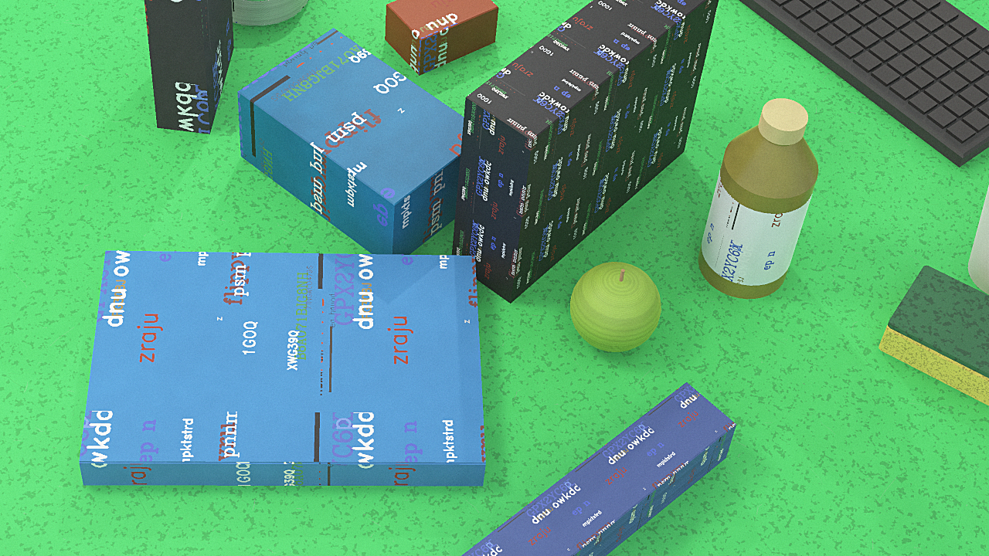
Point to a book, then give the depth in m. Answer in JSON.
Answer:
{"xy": [285, 371], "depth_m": 1.124}

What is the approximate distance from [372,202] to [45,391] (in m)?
0.248

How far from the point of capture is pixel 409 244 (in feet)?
3.992

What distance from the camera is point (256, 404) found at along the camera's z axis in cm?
110.5

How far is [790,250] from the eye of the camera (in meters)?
1.202

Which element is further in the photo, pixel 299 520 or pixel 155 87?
pixel 155 87

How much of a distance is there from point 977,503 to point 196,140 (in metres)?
0.604

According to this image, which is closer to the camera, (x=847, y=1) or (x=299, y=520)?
(x=299, y=520)

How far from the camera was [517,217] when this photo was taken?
1.140 m

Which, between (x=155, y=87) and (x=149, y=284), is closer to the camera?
(x=149, y=284)

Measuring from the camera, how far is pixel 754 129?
1.151m

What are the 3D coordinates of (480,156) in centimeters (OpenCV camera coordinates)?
(-0.9, -7.8, 112.8)

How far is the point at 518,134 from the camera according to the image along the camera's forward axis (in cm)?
108.8

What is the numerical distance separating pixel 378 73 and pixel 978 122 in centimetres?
46.0

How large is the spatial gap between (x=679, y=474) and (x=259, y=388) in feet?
0.888

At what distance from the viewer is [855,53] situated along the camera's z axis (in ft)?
4.502

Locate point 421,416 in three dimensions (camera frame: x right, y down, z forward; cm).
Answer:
(-4.6, 8.8, 110.9)

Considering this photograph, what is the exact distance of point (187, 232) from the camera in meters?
1.225
